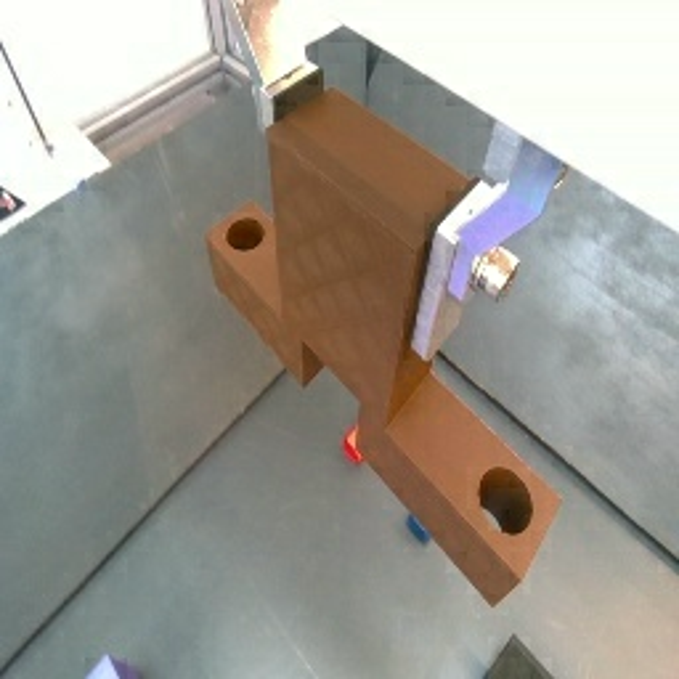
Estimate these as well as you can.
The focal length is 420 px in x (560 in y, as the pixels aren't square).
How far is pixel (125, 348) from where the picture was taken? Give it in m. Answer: 0.361 m.
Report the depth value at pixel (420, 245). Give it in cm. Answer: 11.2 cm.
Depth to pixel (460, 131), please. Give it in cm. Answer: 44.1 cm.
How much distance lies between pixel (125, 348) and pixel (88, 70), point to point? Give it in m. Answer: 0.569 m.
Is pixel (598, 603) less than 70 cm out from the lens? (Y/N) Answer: Y.
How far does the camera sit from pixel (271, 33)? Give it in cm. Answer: 13.4 cm.
